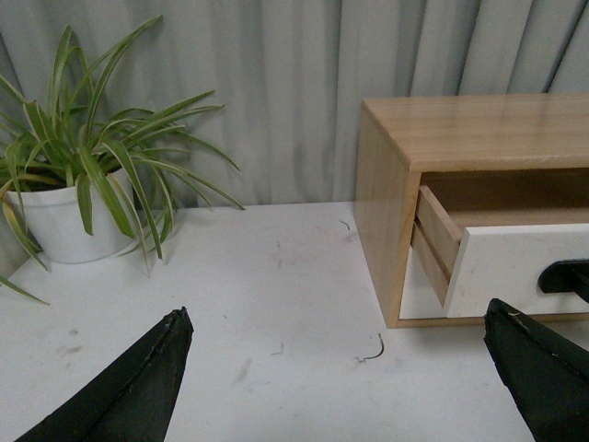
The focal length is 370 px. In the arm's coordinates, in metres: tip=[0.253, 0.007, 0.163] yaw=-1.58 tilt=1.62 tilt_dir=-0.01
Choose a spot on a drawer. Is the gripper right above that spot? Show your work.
Drawer: at (515, 267)
Where the gripper would land: below the image
Offset right in the image: about 0.151 m
Offset up in the image: about 0.134 m
Image right, in the arm's axes = (cos(yaw), sin(yaw)) = (cos(-1.58), sin(-1.58)) = (-0.009, -1.000)
Image up, in the arm's axes = (-sin(yaw), cos(yaw)) = (1.000, -0.009)
Move = offset right * image right + offset up * image up = 0.151 * (-0.009, -1.000) + 0.134 * (1.000, -0.009) = (0.133, -0.152) m
Goal = tip + move = (0.253, 0.007) + (0.133, -0.152) = (0.386, -0.145) m
Length of the move = sqrt(0.133^2 + (-0.152)^2) = 0.202 m
Lined up (within 0.02 m)? 0.202 >= 0.02, so no
